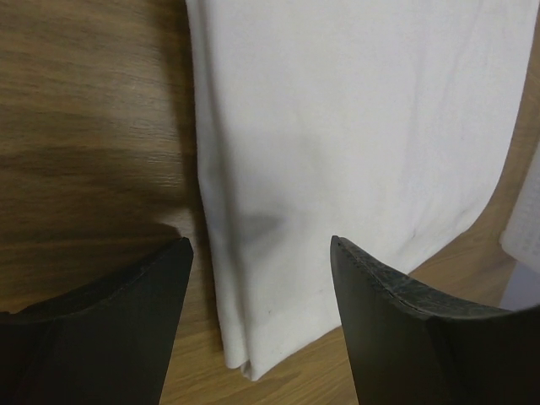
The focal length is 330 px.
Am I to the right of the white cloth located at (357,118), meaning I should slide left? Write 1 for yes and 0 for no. 0
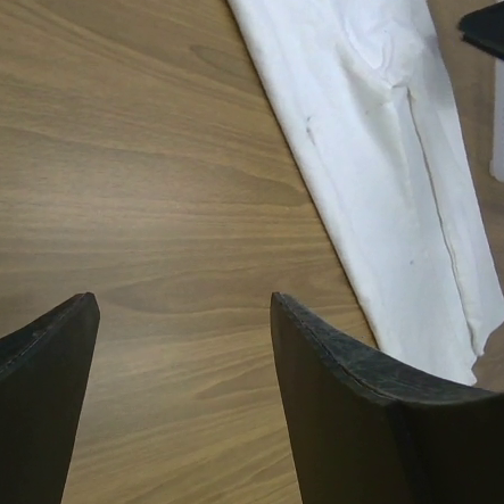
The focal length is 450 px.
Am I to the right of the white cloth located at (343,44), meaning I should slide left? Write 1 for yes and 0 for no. 0
